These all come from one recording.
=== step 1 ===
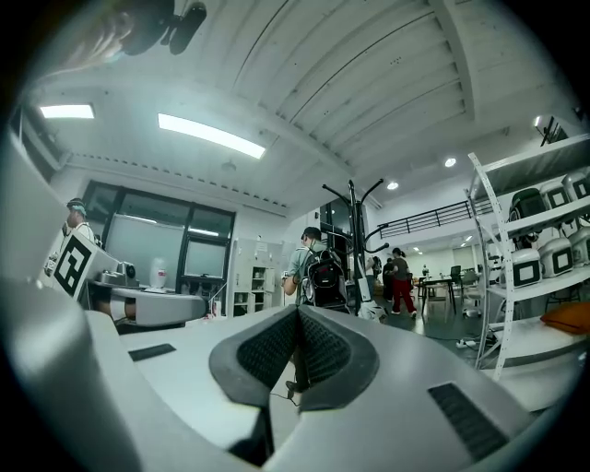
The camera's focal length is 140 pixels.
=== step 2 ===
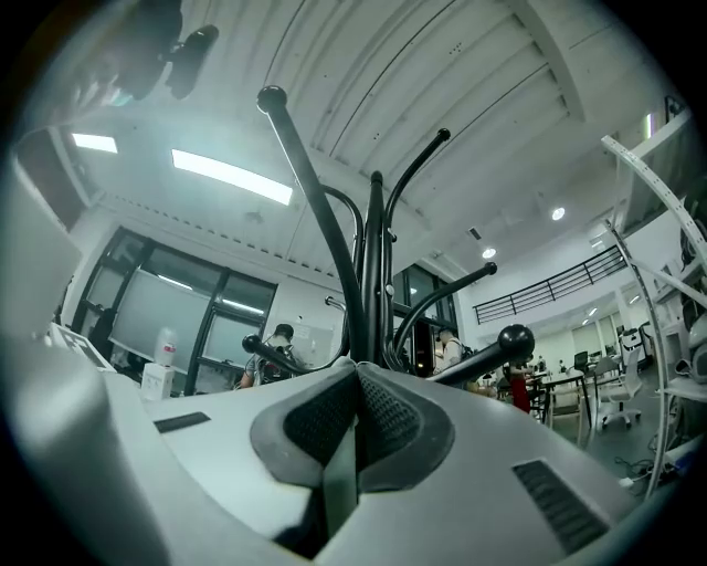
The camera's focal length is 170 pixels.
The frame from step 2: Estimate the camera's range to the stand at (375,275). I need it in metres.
0.18 meters.
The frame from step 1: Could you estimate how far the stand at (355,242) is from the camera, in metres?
0.60 meters.
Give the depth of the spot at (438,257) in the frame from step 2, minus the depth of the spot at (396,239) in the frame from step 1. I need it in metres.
-0.87 meters.
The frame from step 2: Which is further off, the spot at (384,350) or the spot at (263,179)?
The spot at (263,179).
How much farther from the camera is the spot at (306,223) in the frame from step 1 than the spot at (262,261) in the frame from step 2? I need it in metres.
1.32 meters.
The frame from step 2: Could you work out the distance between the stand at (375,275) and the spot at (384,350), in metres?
0.08 meters.
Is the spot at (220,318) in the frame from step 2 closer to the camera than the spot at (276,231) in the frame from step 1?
Yes.
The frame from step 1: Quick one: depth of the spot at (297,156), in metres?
1.87 meters.
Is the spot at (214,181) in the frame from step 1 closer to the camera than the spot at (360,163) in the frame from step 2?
No.
